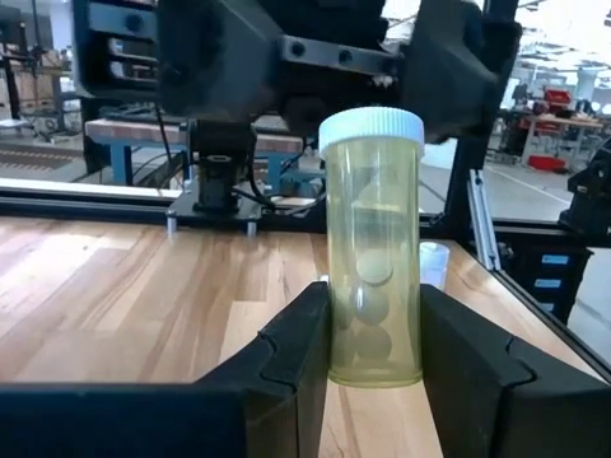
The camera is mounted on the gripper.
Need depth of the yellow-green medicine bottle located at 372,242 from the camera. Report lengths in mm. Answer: 92 millimetres
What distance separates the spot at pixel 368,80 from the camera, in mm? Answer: 159 millimetres
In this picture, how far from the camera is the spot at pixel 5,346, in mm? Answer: 320 millimetres
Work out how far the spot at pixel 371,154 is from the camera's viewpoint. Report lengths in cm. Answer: 9.4 centimetres
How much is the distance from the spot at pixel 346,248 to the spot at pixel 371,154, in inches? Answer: 0.9 inches
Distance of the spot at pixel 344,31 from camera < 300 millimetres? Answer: Yes
